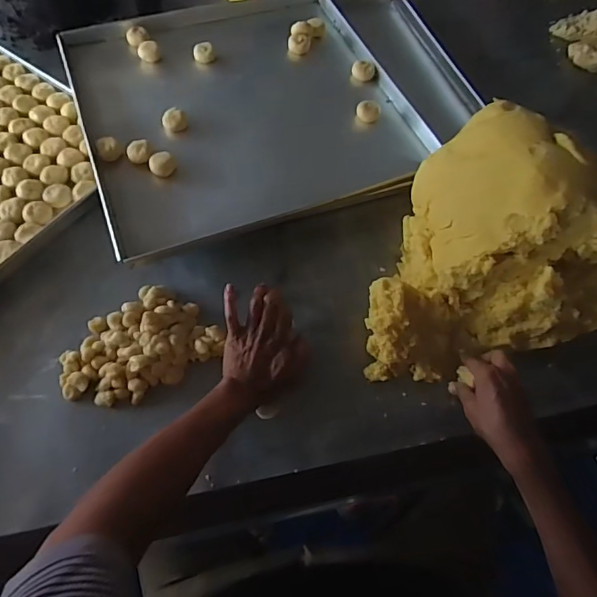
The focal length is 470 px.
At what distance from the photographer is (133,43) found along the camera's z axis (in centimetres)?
81.6

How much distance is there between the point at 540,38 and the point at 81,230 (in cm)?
98.7

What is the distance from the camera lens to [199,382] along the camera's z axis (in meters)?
0.611

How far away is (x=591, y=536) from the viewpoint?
48.0cm

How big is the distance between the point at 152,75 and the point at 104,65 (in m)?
0.087

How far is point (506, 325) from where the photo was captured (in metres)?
0.579

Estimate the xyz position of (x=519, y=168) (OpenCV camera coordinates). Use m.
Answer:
(0.246, -0.145, 0.509)

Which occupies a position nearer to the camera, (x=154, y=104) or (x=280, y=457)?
(x=280, y=457)

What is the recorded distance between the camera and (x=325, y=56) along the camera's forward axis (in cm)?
85.1

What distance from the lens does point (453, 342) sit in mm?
616

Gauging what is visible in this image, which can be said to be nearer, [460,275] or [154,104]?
[460,275]

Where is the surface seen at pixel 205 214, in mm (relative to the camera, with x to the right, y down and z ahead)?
(-130, -119, 663)

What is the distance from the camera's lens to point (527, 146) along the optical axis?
1.695ft

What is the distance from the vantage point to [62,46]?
784mm

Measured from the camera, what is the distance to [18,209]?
689 mm

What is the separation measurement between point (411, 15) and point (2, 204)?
826 mm

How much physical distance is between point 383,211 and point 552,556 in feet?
1.497

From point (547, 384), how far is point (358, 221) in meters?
0.332

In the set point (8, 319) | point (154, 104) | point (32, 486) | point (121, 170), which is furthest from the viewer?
point (154, 104)

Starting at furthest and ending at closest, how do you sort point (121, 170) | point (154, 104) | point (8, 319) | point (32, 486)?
point (154, 104)
point (121, 170)
point (8, 319)
point (32, 486)

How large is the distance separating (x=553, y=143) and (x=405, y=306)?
252 millimetres

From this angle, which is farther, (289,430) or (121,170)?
(121,170)

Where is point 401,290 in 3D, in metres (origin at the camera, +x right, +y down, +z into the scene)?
(0.129, -0.010, 0.580)
